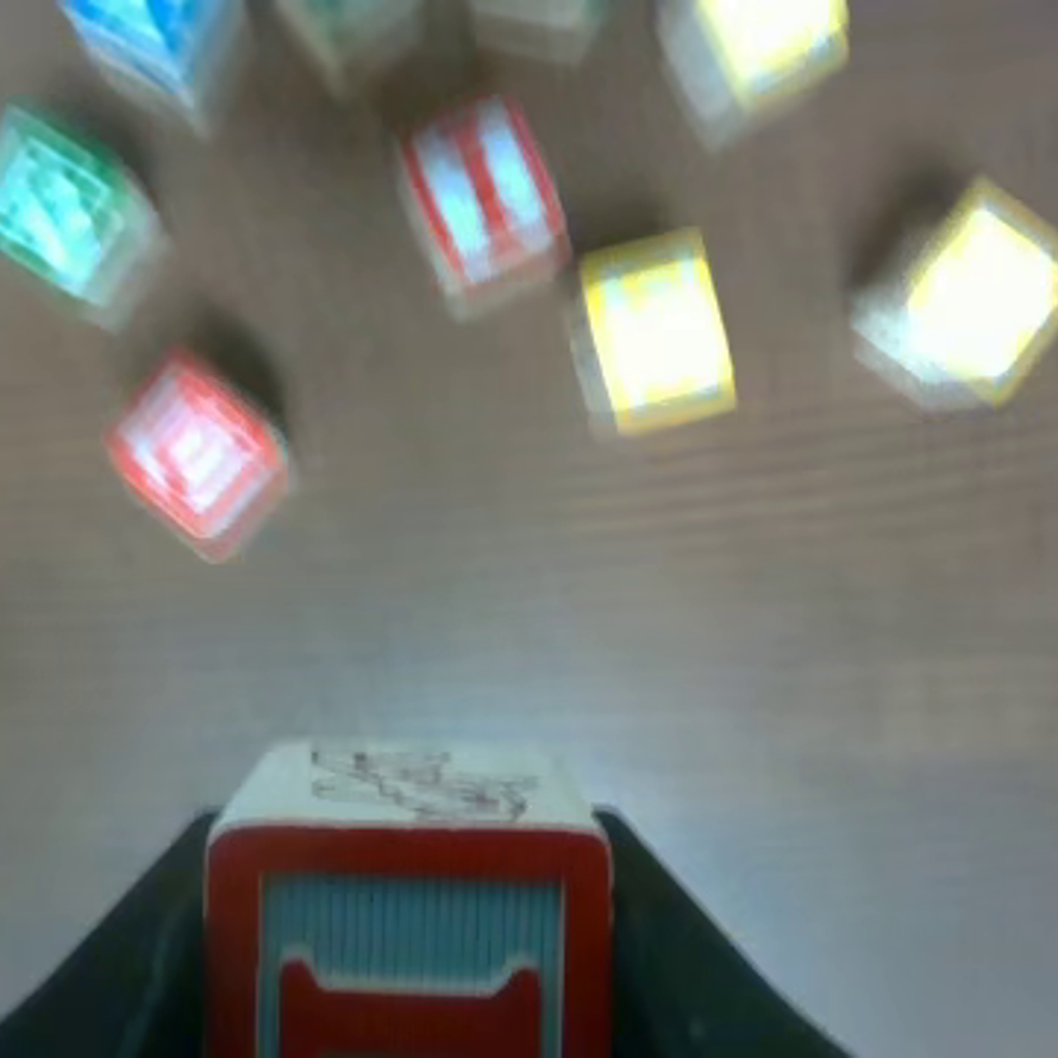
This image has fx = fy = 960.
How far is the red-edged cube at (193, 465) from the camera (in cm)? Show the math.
Physical size ≈ 3.4 cm
Opposite edges: (155, 511), (248, 402)
Size in pixels = sqrt((248 - 155)^2 + (511 - 402)^2) = 143 px
Distance = focal length * physical size / size in pixels = 960 * 3.4 / 143 = 22.8 cm
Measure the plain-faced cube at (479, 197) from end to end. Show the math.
Physical size ≈ 4.9 cm
Opposite edges: (444, 115), (519, 288)
Size in pixels = sqrt((519 - 444)^2 + (288 - 115)^2) = 189 px
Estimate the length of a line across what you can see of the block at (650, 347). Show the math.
Physical size ≈ 4.9 cm
Opposite edges: (626, 245), (669, 425)
Size in pixels = sqrt((669 - 626)^2 + (425 - 245)^2) = 185 px
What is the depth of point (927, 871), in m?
0.267
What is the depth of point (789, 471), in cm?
25.7
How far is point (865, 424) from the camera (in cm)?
25.6
